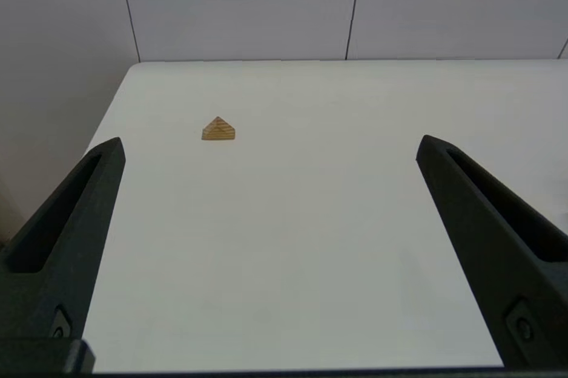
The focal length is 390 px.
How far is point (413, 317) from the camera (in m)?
0.360
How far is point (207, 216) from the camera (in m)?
0.455
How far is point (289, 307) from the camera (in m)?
0.369
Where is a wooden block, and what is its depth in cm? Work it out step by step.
Pixel: (219, 132)
Opposite edges: (204, 128), (234, 128)
Size in pixels = 234 − 204 = 30 px
Actual size ≈ 4.3 cm
Distance = focal length × actual size ÷ size in pixels = 390 × 4.3 ÷ 30 = 55.9 cm
